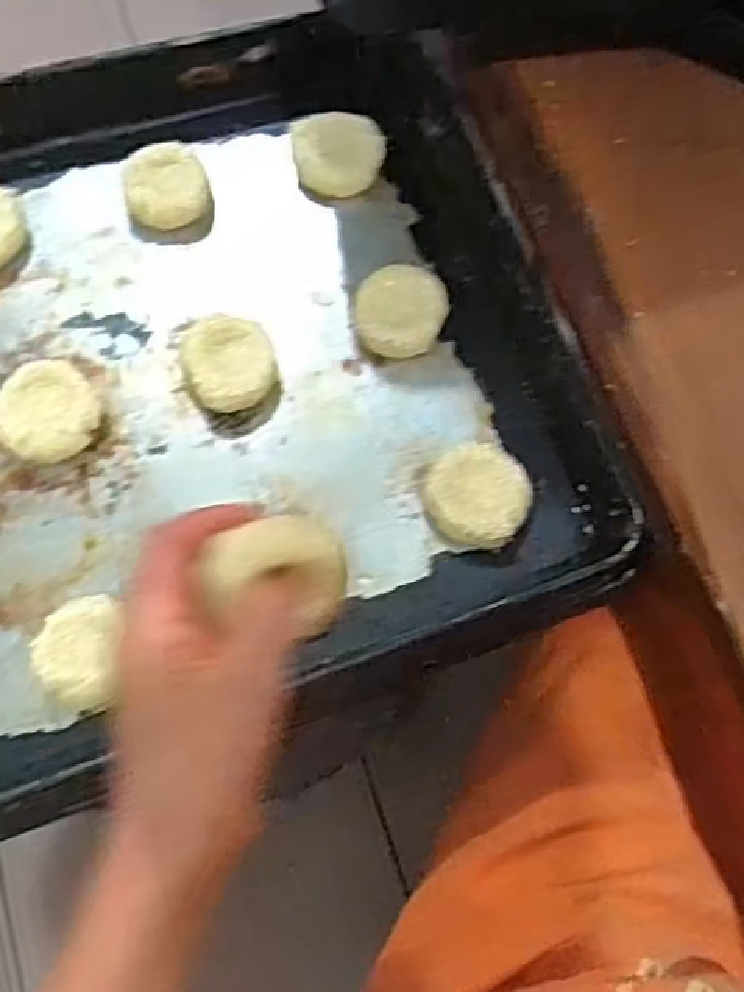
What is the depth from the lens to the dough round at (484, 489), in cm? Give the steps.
Edge pixels: (420, 494), (534, 494)
Real size parallel to the image plane ≈ 6.3 cm
Apparent size = 534 - 420 = 114 px
Focal length ≈ 900 px
Distance = focal length × real size / apparent size = 900 × 6.3 / 114 = 49.7 cm
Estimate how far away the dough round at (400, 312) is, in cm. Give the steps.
Edge pixels: (350, 312), (449, 312)
Real size parallel to the image plane ≈ 6.0 cm
Apparent size = 449 - 350 = 99 px
Distance = focal length × real size / apparent size = 900 × 6.0 / 99 = 54.5 cm
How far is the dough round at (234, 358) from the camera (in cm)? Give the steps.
Edge pixels: (227, 314), (227, 415)
Real size parallel to the image plane ≈ 5.8 cm
Apparent size = 415 - 314 = 101 px
Distance = focal length × real size / apparent size = 900 × 5.8 / 101 = 51.7 cm
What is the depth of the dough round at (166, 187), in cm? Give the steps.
Edge pixels: (121, 187), (210, 187)
Real size parallel to the image plane ≈ 5.4 cm
Apparent size = 210 - 121 = 89 px
Distance = focal length × real size / apparent size = 900 × 5.4 / 89 = 54.6 cm
